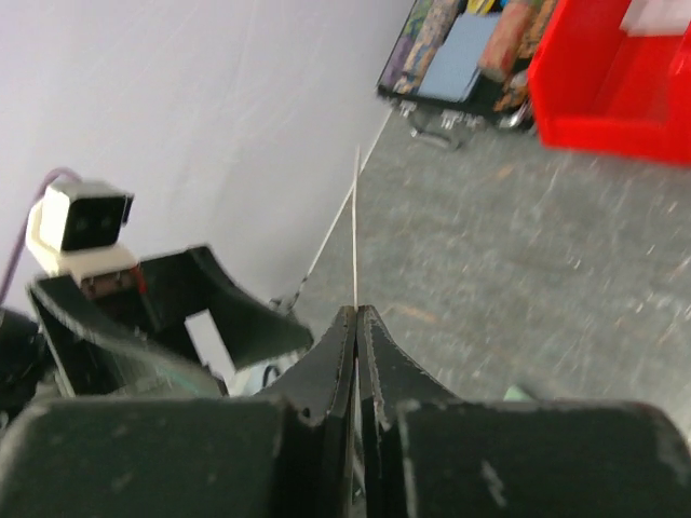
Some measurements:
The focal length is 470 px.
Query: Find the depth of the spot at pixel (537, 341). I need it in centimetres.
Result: The spot at pixel (537, 341) sits about 37.7 cm away.
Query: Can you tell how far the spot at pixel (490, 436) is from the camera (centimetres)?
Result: It's roughly 3.2 cm from the lens.
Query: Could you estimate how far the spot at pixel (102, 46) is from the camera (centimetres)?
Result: Around 57.2 cm.
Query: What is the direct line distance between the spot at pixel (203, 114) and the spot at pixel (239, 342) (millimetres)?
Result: The distance is about 421 mm.
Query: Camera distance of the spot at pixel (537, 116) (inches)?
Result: I'd estimate 14.8 in.
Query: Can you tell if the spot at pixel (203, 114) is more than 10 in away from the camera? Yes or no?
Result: Yes.
